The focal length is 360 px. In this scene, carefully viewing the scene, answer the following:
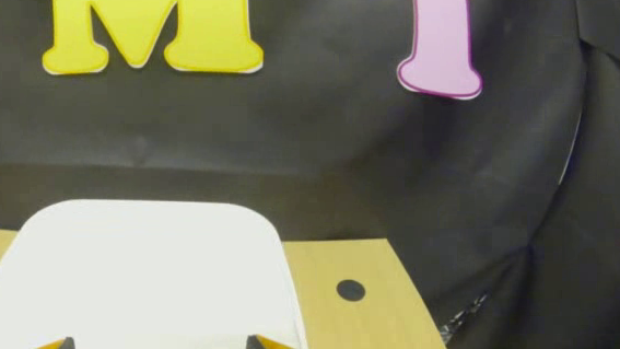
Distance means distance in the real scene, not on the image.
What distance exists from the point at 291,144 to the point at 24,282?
45.1cm

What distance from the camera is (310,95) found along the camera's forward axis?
1.725 feet

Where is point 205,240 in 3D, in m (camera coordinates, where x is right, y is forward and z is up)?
(-0.072, 0.232, -0.052)

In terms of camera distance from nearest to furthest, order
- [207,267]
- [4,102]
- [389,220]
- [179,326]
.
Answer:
[179,326] → [207,267] → [4,102] → [389,220]

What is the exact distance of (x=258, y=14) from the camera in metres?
0.458

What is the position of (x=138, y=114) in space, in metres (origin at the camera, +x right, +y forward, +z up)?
(-0.255, 0.478, 0.109)

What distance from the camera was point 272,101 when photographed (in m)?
0.519

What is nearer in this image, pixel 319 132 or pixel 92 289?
pixel 92 289

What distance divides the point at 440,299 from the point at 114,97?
3.005ft

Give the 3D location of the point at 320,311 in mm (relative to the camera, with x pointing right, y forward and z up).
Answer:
(34, 546, -251)

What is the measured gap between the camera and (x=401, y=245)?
2.488ft

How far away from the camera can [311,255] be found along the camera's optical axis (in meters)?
0.667

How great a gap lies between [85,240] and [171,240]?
6.2cm

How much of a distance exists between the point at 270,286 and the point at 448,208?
1.979 feet

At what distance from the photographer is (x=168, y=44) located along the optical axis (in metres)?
0.445

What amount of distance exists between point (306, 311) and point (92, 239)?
1.379ft

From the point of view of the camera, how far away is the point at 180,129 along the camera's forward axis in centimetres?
50.5

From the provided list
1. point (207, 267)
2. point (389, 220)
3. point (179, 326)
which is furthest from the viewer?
point (389, 220)

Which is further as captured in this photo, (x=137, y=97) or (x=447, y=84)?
(x=447, y=84)

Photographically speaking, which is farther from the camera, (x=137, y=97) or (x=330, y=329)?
(x=330, y=329)

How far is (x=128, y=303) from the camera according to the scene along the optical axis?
0.162m

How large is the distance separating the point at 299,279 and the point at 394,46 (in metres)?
0.466

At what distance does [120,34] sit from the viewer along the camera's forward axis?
41.8cm
